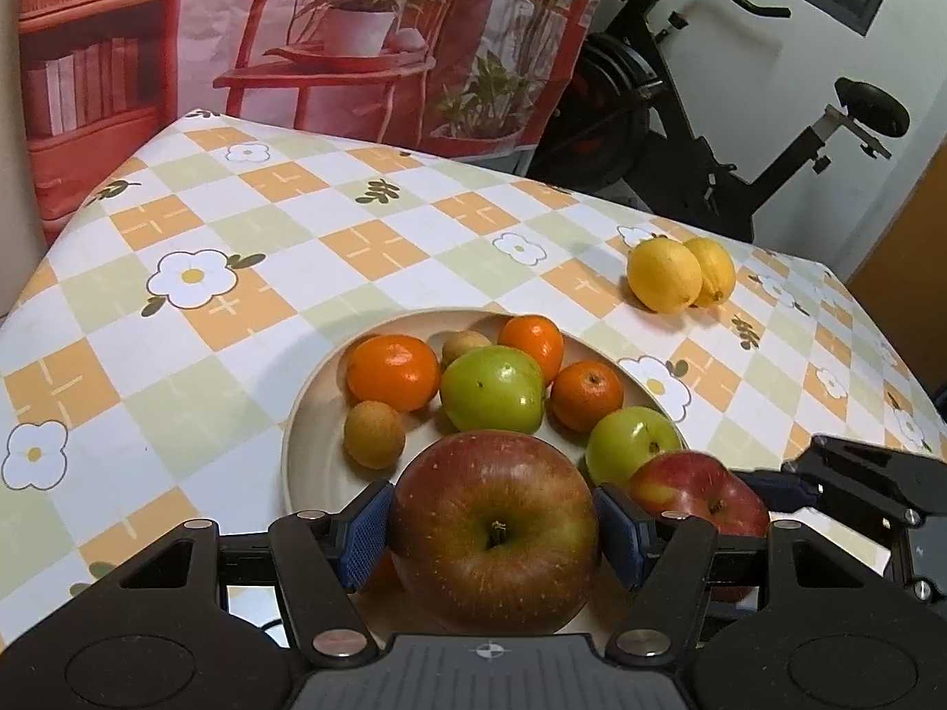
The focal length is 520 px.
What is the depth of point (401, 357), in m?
0.23
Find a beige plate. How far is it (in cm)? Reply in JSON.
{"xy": [319, 477], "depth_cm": 20.2}
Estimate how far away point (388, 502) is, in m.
0.13
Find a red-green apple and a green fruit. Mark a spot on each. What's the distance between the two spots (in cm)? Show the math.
Red-green apple: pixel (492, 527), depth: about 12.5 cm
Green fruit: pixel (492, 387), depth: about 22.0 cm
Gap in the image plane: about 3.2 cm
Depth gap = 22.0 - 12.5 = 9.5 cm
Straight-line distance = sqrt(gap in the image plane^2 + depth gap^2) = sqrt(3.2^2 + 9.5^2) = 10.0 cm
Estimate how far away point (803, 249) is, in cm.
137.4
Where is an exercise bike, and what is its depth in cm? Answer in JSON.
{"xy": [599, 141], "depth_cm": 136.5}
